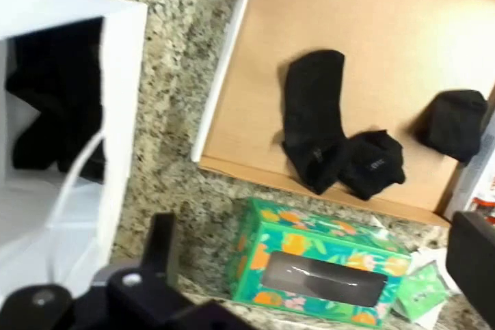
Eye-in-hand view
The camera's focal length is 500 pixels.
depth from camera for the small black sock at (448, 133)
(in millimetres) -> 693 mm or so.
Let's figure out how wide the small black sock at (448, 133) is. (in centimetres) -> Just about 7.9 cm.
